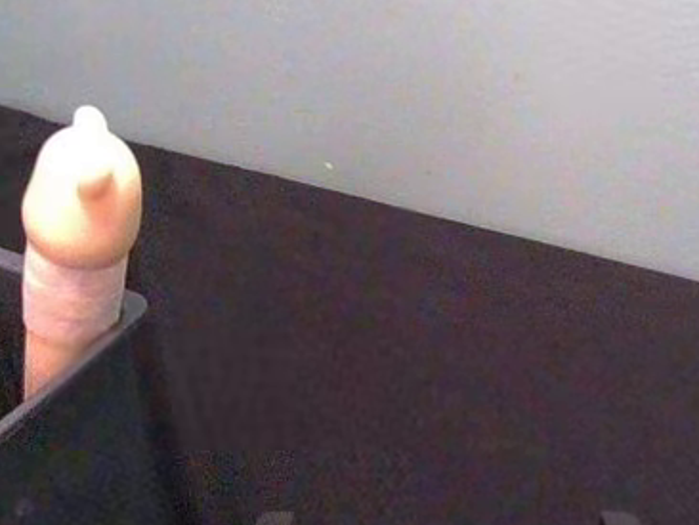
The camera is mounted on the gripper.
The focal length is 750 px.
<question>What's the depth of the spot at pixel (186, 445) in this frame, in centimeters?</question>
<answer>27.8 centimeters</answer>
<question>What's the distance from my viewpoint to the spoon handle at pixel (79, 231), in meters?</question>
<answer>0.116 meters</answer>
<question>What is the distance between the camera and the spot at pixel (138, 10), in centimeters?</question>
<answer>44.6 centimeters</answer>
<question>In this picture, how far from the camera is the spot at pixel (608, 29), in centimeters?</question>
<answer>34.3 centimeters</answer>
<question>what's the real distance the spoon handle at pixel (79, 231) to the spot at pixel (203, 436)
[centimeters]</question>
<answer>18.0 centimeters</answer>
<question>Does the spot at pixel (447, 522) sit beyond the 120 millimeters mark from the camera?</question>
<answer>yep</answer>
